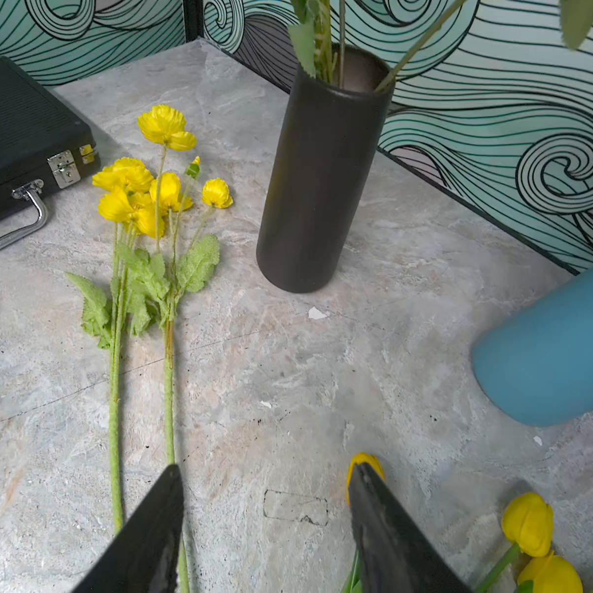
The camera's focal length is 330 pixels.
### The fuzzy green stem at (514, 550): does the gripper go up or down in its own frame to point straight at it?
down

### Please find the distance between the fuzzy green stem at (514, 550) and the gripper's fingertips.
31.3 cm

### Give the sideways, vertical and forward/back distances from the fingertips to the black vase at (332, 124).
right by 5.0 cm; up by 8.2 cm; forward by 20.6 cm

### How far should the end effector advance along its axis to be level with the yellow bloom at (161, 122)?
37.6 cm

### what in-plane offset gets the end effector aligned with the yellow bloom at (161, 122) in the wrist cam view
left by 12.2 cm; up by 8.2 cm

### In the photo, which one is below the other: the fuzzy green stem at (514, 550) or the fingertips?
the fuzzy green stem at (514, 550)

